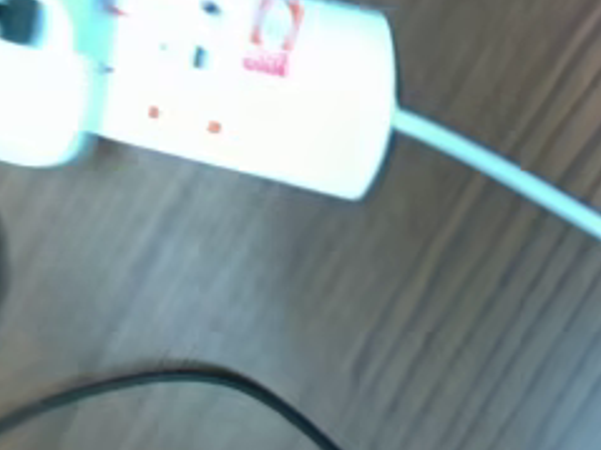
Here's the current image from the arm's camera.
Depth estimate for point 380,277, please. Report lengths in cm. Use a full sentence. From the viewpoint of this photo, point 380,277 is 32.3cm away.
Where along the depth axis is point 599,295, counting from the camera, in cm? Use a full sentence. From the viewpoint of this photo, point 599,295 is 32.5cm away.
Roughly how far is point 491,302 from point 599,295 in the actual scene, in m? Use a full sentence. The straight-line distance between point 491,302 and point 599,295 is 0.040m.
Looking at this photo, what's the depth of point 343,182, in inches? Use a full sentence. The estimated depth of point 343,182 from the camera is 11.8in.
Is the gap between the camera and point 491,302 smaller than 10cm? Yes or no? No.
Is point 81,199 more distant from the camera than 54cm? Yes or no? No.
